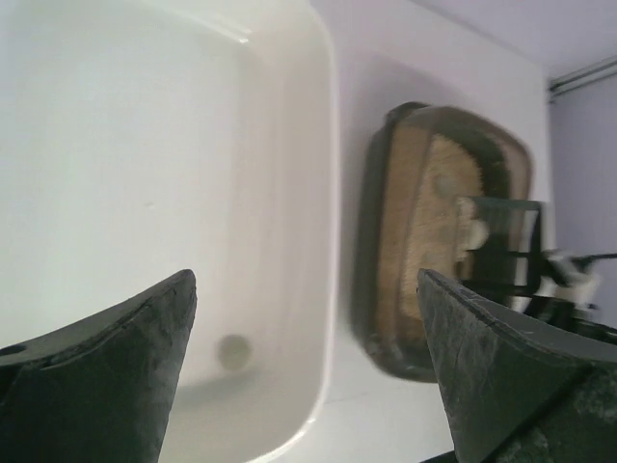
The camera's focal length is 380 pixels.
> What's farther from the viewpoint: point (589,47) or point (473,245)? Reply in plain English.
Point (589,47), I'd say.
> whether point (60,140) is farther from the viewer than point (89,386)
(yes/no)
yes
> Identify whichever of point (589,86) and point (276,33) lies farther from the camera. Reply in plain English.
Point (589,86) is deeper.
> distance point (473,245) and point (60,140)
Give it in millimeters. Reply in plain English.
I'd say 502 millimeters.
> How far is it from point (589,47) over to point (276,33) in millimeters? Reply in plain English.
The distance is about 662 millimeters.
